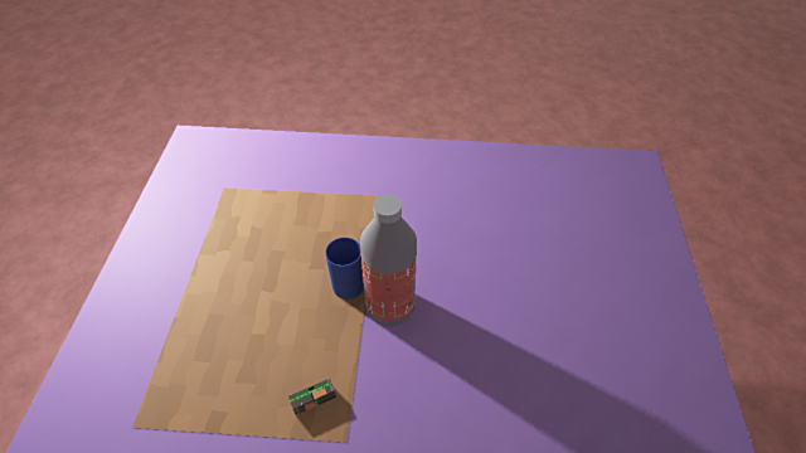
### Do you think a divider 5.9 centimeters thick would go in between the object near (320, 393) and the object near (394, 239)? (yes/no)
Yes

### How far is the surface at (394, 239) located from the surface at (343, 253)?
15.2 centimeters

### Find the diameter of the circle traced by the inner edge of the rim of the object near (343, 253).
4.4 centimeters

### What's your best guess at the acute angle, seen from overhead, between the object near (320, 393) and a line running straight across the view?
26°

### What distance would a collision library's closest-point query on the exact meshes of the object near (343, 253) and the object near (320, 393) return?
12.1 centimeters

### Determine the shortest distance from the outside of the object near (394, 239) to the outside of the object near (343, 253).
1.0 centimeters

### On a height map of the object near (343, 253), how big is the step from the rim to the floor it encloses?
7.1 centimeters

